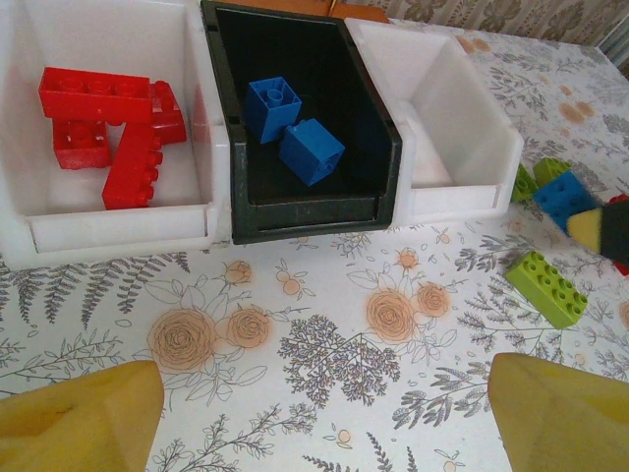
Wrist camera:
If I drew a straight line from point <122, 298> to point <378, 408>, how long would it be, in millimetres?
About 179 mm.
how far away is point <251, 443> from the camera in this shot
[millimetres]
About 218 mm.
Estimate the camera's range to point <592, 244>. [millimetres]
About 286 mm.
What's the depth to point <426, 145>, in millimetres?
About 384 mm.
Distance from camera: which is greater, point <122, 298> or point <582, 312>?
Point <582, 312>.
